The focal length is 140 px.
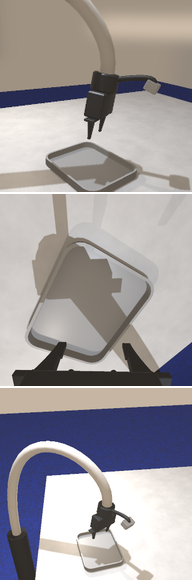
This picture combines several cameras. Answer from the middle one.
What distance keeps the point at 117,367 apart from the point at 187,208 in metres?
0.35

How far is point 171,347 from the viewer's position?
328mm

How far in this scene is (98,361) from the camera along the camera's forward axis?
0.961 ft

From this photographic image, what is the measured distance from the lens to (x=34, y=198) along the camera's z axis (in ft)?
0.61

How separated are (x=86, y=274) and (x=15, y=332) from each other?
0.600 ft

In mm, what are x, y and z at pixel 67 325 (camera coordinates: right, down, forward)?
(-57, 71, 269)

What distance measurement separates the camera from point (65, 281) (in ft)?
0.76

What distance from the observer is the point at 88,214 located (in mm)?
198

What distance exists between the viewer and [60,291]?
23.8 centimetres

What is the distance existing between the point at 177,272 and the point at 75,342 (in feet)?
0.81

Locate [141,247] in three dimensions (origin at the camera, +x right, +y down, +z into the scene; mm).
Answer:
(76, -71, 224)

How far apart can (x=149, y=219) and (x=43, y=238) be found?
16.4 centimetres

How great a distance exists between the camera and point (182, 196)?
199mm

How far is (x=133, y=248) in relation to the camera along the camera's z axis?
0.22 m

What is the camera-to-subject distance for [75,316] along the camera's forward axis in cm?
26.3

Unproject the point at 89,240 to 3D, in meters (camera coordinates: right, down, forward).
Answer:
(-0.011, -0.078, 0.212)
